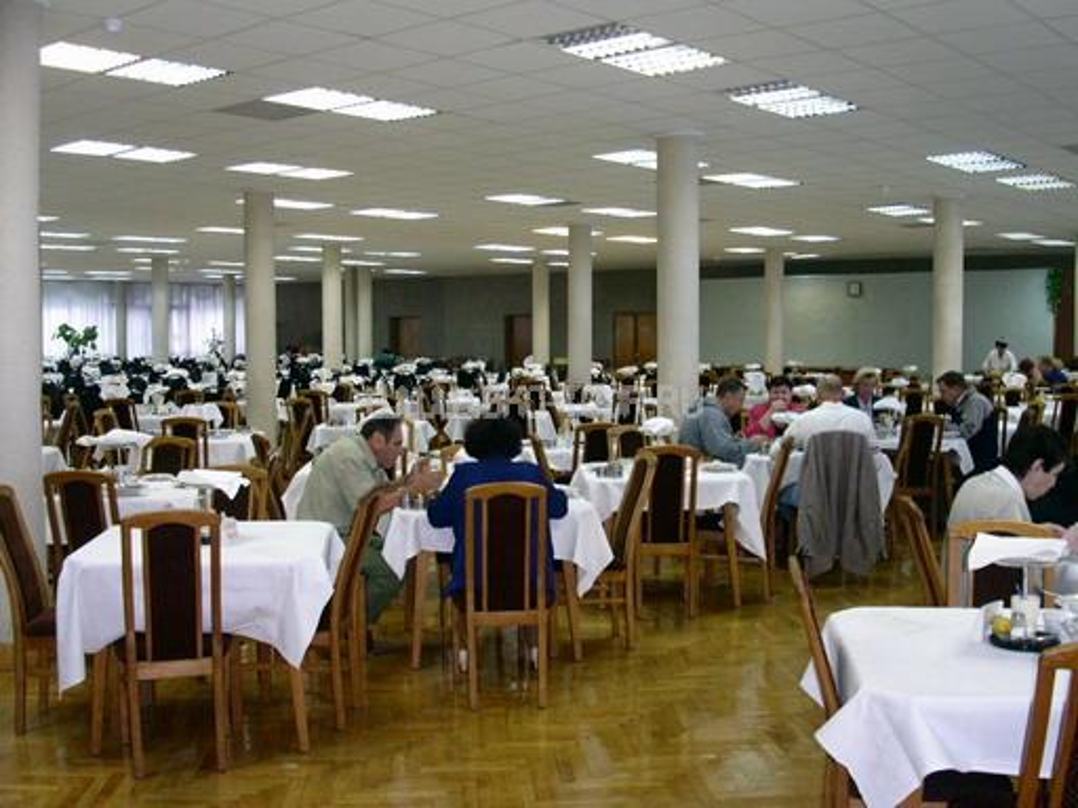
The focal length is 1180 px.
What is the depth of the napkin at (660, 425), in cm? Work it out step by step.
Opposite edges: (640, 427), (676, 427)
Actual size ~ 23.5 cm
Size in pixels = 676 - 640 = 36 px
Distance = focal length * actual size / size in pixels = 1180 * 23.5 / 36 = 770.3 cm
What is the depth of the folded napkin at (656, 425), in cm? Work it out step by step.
Opposite edges: (640, 427), (676, 427)
Actual size ~ 23.5 cm
Size in pixels = 676 - 640 = 36 px
Distance = focal length * actual size / size in pixels = 1180 * 23.5 / 36 = 770.3 cm
